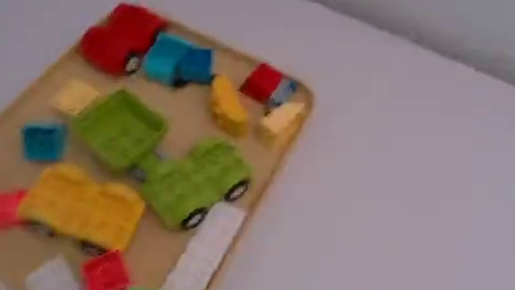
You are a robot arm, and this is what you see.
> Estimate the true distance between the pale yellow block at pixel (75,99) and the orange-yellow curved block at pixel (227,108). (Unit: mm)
151mm
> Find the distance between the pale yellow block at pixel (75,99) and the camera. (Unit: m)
0.416m
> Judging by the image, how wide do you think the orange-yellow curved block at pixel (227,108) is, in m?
0.031m
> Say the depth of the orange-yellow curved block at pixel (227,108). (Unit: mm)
417mm
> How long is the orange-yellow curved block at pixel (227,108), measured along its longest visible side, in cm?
6.6cm
